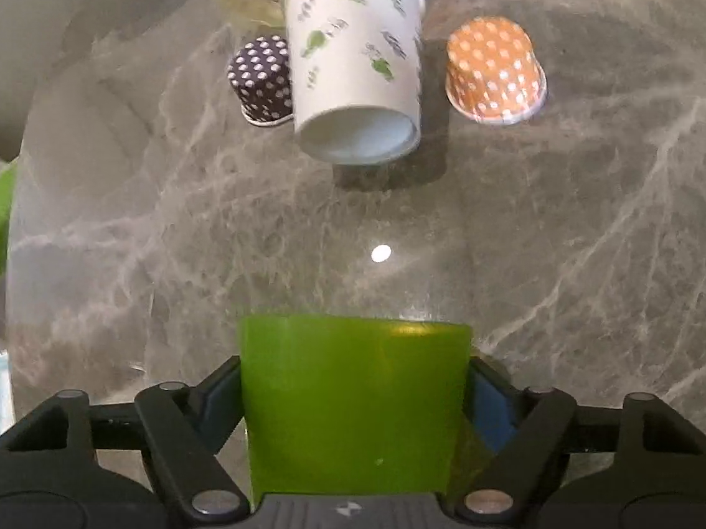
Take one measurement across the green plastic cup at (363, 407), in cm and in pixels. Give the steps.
Real size: about 5.8 cm
Opposite edges: (244, 407), (462, 407)
Size in the image = 462 - 244 = 218 px
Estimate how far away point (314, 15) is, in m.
0.179
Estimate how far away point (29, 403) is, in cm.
25.0
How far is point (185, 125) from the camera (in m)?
0.279
